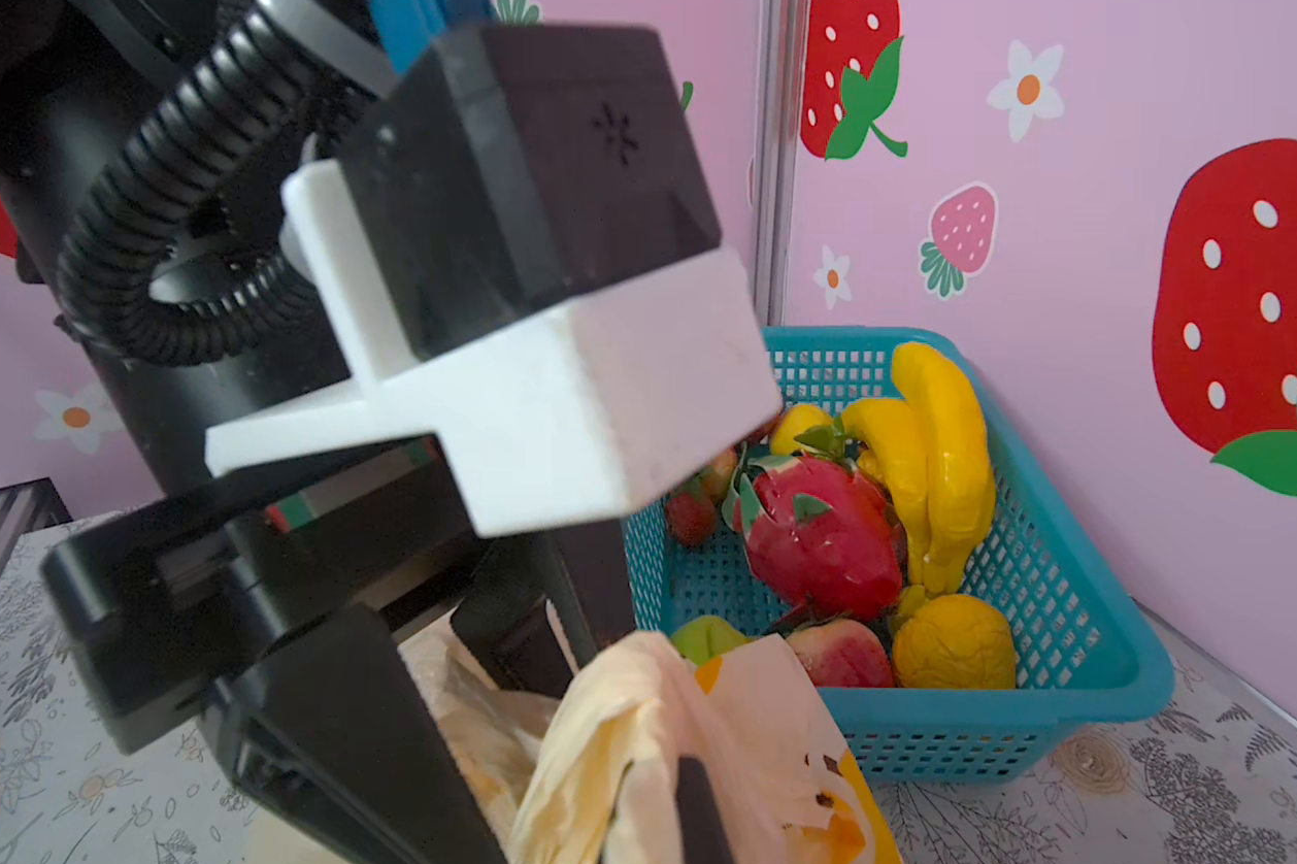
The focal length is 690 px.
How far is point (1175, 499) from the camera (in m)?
0.459
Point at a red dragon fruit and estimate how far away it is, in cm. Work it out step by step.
Location: (811, 516)
Opposite edges: (743, 538), (896, 538)
Apparent size = 896 - 743 = 153 px
Physical size: about 9.2 cm
Depth = focal length * physical size / apparent size = 690 * 9.2 / 153 = 41.5 cm
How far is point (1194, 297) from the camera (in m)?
0.427
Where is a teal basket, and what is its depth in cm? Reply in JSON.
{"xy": [1093, 653], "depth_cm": 33.5}
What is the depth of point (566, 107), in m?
0.060
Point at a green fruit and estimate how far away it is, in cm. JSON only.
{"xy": [701, 636], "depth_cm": 37.4}
